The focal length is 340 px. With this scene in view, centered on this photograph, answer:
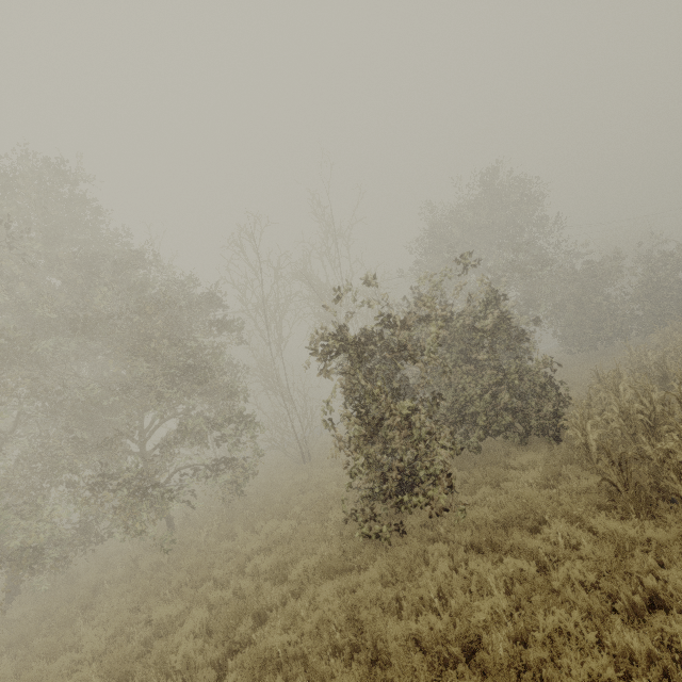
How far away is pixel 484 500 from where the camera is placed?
328 inches

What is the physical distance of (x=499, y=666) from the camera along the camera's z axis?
3.71 meters

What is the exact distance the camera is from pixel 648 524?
5.32 m

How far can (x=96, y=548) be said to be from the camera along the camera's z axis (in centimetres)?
1497

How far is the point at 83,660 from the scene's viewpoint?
686 centimetres

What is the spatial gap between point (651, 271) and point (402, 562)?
23135 millimetres

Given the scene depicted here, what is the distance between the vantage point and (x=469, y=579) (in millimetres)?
5551

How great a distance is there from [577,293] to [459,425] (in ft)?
53.7

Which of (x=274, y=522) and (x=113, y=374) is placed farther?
(x=113, y=374)

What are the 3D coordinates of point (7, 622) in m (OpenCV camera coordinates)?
(-10.12, 8.57, 10.37)

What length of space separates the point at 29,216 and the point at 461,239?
23384 mm

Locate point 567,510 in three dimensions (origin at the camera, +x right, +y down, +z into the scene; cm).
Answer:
(410, 307, 617)

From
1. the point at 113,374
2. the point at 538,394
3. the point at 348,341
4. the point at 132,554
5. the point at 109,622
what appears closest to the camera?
the point at 348,341

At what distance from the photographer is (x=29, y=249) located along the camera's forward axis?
12562mm

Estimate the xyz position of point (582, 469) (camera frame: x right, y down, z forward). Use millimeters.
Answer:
(5632, 2996, 7957)

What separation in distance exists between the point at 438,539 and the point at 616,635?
12.3 ft

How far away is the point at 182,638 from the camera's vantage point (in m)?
5.82

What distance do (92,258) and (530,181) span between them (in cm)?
2415

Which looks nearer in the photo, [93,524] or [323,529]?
[323,529]

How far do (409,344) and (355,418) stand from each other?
2.01 metres

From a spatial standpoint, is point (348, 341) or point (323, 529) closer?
point (348, 341)

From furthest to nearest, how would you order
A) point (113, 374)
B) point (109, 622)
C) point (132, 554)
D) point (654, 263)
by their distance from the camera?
point (654, 263)
point (113, 374)
point (132, 554)
point (109, 622)

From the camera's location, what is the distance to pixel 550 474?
782 centimetres
